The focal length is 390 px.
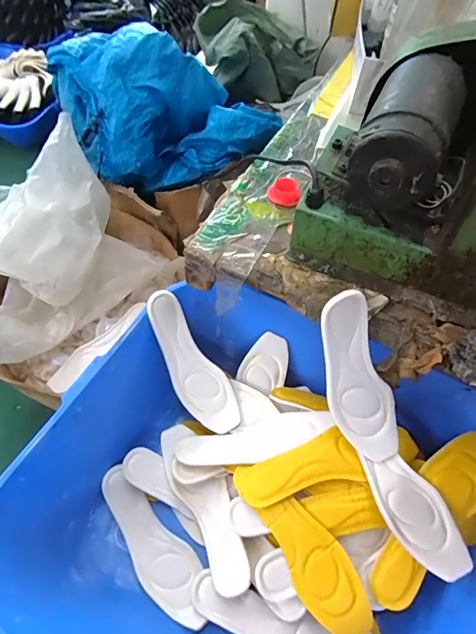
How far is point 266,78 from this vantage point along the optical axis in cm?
118.4

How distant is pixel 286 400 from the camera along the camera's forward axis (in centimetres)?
60.2

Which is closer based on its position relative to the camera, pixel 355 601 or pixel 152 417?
pixel 355 601

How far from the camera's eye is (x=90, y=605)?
1.605ft

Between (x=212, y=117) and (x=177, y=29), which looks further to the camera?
(x=177, y=29)

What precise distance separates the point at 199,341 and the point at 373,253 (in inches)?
13.81

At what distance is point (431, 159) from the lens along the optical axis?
0.362 metres

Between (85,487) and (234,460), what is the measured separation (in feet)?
0.724

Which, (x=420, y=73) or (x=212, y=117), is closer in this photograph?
(x=420, y=73)

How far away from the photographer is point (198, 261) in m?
0.535

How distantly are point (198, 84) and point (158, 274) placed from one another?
0.423 m

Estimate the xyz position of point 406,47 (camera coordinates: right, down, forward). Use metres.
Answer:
(0.193, -0.308, 0.451)

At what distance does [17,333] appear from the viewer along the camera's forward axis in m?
0.726

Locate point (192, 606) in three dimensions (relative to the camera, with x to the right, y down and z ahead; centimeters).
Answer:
(-5.9, 38.2, 52.1)

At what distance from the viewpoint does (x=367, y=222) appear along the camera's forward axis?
460mm

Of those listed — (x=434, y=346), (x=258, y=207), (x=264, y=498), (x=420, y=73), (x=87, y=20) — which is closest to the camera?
(x=420, y=73)

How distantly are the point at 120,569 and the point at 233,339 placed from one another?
0.384m

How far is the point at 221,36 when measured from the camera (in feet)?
3.563

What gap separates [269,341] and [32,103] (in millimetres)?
1620

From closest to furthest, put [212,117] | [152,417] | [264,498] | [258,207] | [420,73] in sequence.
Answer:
[420,73] → [264,498] → [258,207] → [152,417] → [212,117]

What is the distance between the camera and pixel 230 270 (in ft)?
1.686

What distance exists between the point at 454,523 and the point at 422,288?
0.943ft

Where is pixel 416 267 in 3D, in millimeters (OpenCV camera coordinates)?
(209, -57, 460)
